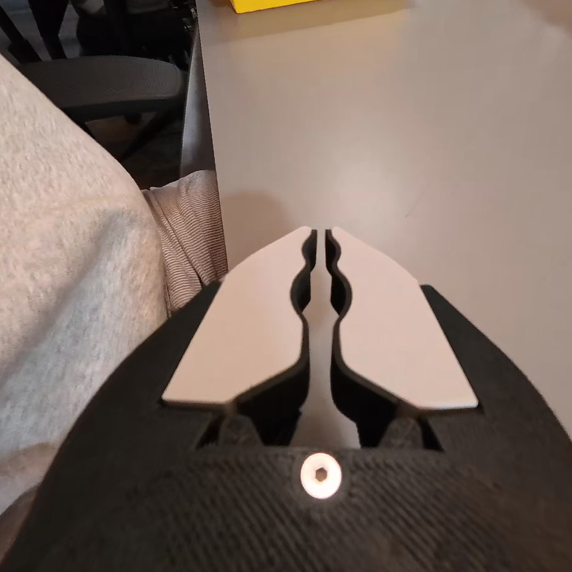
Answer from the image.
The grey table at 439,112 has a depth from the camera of 11.2 inches.
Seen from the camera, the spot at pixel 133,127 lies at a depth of 57.5 inches.
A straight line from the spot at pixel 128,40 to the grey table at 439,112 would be 37.0 inches long.
